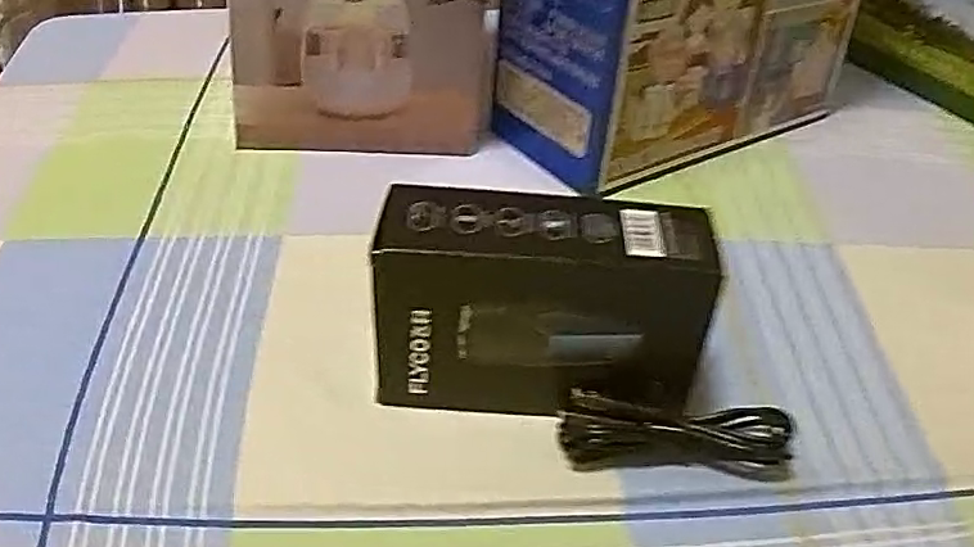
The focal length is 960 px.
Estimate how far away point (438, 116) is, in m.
0.502
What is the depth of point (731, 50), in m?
0.491
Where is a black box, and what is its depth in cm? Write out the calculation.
Position in the image: (541, 295)
Opposite edges: (371, 294), (714, 316)
Apparent size = √((714 − 371)² + (316 − 294)²) = 344 px
Physical size ≈ 12.6 cm
Depth = focal length × physical size / apparent size = 960 × 12.6 / 344 = 35.2 cm
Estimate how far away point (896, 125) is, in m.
0.607
